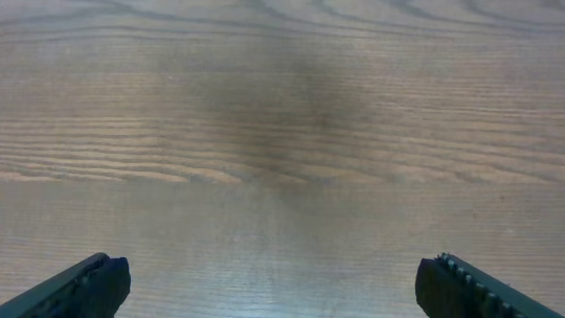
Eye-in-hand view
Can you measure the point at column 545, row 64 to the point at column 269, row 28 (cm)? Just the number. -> 35.0
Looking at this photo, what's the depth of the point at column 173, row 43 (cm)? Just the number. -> 44.3
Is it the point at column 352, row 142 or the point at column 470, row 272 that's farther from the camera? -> point at column 352, row 142
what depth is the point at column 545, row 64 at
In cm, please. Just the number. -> 42.5
